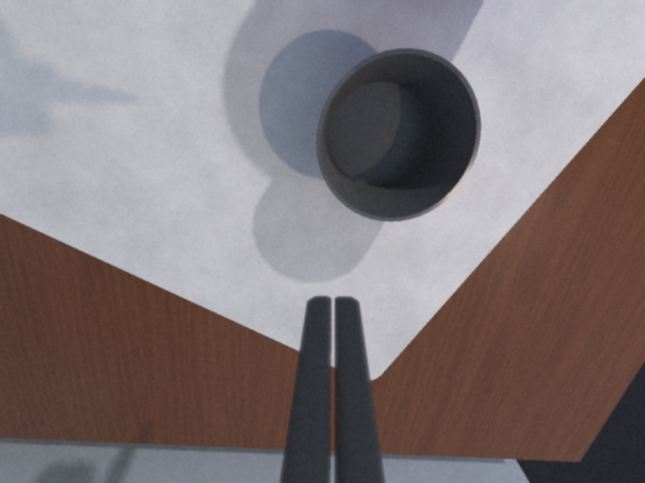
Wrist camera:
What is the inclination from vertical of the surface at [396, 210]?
7°
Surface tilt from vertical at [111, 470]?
0°
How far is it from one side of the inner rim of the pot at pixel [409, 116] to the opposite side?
9.6 cm
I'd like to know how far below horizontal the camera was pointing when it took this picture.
68°
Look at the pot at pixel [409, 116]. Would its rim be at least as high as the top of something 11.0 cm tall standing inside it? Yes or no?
no
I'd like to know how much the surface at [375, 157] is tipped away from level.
0°
